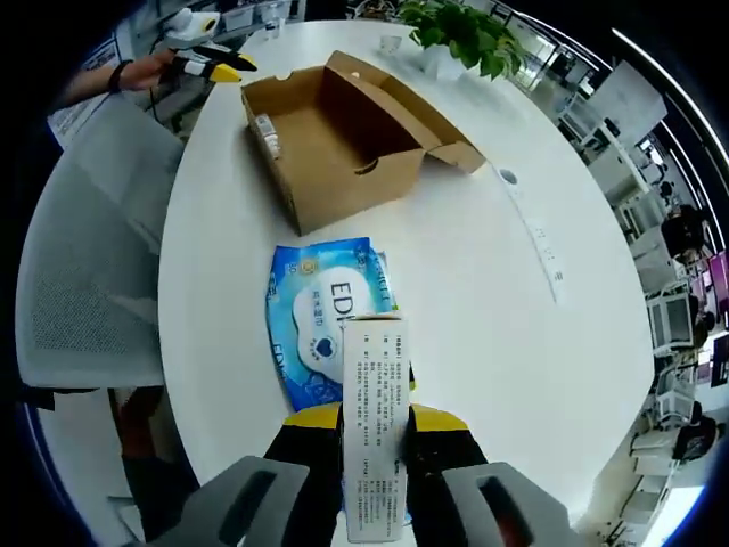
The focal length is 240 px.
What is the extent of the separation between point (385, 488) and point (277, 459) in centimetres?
5.5

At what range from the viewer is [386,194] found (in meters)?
0.283

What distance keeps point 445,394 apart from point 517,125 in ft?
2.387

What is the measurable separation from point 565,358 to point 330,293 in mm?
374

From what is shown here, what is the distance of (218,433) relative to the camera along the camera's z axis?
0.624 feet

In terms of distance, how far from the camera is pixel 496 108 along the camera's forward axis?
1.607 feet

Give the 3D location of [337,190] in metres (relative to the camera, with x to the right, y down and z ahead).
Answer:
(-0.037, -0.102, 0.223)

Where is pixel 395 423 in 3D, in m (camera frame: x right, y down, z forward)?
(0.008, 0.053, 0.089)

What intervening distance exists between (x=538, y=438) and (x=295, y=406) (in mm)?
339

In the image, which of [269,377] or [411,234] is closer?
[269,377]

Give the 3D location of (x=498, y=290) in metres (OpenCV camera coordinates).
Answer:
(0.168, -0.004, 0.299)

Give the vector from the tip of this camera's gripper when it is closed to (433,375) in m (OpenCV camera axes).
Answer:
(0.053, 0.036, 0.125)

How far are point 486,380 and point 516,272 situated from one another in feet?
0.538

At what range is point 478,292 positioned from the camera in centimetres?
29.2

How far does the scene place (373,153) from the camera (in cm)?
31.2

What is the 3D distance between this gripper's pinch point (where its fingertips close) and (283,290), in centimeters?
14.5

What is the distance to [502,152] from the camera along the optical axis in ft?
1.335

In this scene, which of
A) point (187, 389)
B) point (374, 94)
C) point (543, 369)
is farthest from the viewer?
point (374, 94)

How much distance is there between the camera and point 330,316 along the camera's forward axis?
0.213m

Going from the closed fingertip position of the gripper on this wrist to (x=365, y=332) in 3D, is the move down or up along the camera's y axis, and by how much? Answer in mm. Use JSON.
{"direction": "up", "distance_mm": 39}

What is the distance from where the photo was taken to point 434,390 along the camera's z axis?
248mm

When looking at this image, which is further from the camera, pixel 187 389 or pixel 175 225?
pixel 175 225

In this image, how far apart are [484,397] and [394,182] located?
0.282 m

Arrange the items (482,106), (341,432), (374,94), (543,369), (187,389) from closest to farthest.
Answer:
(341,432)
(187,389)
(543,369)
(374,94)
(482,106)

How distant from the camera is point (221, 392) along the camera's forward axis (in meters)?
0.205

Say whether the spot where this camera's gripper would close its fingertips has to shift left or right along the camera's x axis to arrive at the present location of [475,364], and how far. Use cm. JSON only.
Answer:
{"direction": "right", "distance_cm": 11.0}

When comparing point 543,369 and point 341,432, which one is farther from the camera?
point 543,369
